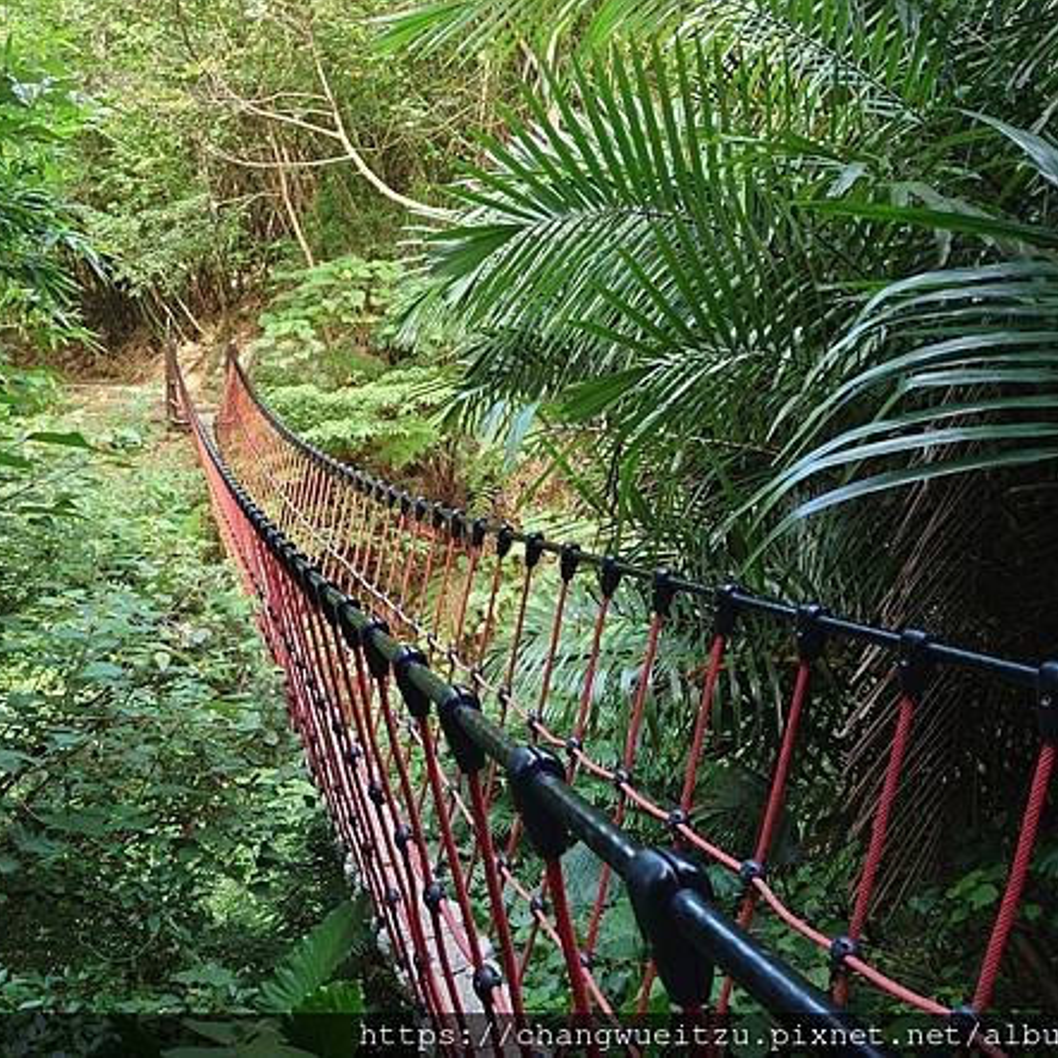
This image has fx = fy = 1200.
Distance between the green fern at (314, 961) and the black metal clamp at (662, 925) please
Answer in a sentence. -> The vector from the green fern at (314, 961) to the black metal clamp at (662, 925) has a length of 1.10 m.
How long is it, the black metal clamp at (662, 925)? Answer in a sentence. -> Along its longest axis, the black metal clamp at (662, 925) measures 0.11 m.
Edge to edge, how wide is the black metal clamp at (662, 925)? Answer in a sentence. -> The breadth of the black metal clamp at (662, 925) is about 0.05 m.
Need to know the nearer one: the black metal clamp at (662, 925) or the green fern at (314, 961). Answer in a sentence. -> Out of the black metal clamp at (662, 925) and the green fern at (314, 961), closest to the camera is the black metal clamp.
